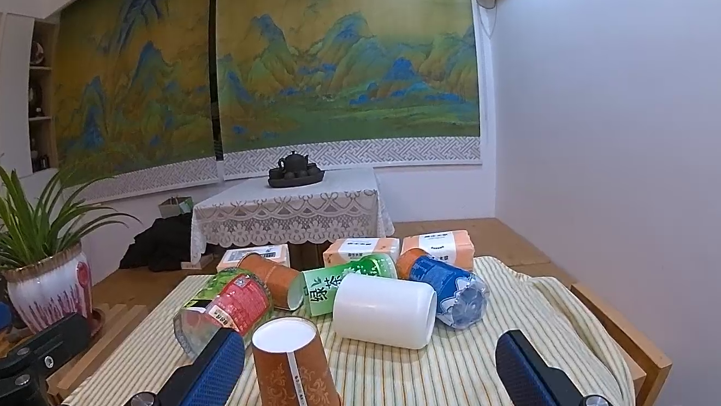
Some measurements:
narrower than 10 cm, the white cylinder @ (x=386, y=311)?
yes
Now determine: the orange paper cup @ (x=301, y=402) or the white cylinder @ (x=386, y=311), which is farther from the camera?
the white cylinder
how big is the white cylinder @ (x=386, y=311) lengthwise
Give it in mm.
approximately 105 mm
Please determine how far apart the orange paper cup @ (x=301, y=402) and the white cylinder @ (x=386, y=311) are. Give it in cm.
approximately 13.1 cm
